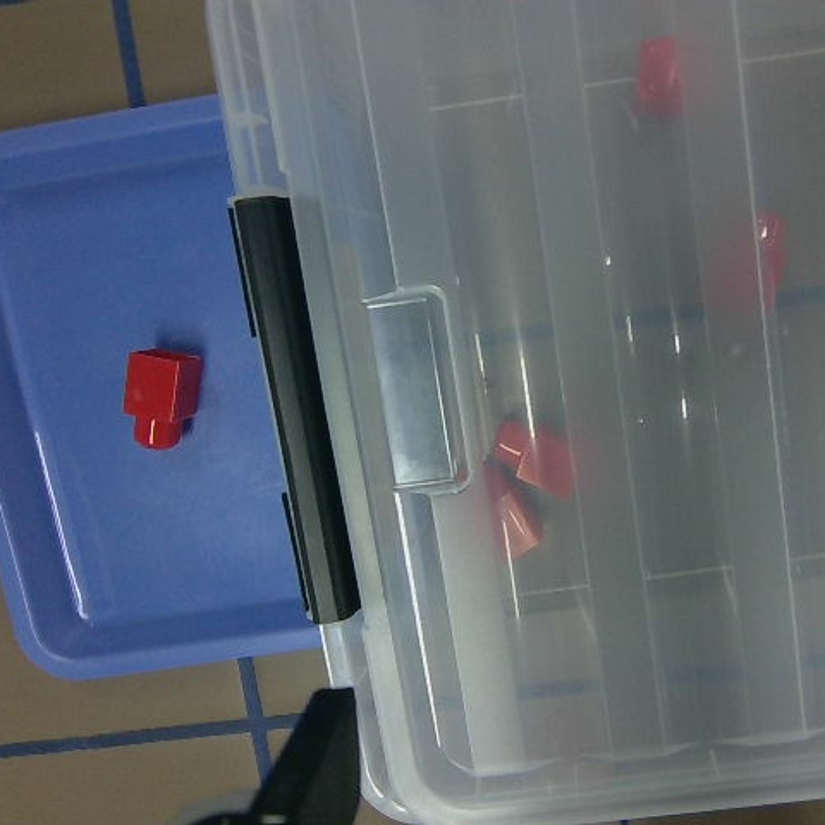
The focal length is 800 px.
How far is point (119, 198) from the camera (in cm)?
47.9
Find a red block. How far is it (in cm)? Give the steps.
Position in the image: (158, 396)
Endpoints: (159, 450), (165, 350)
Size in the image = √((165 - 159)² + (450 - 350)²) = 100 px
True size ≈ 6.0 cm
Distance = focal length · true size / size in the image = 800 · 6.0 / 100 = 48.0 cm
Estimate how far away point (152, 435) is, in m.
0.476
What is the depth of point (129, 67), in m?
0.469
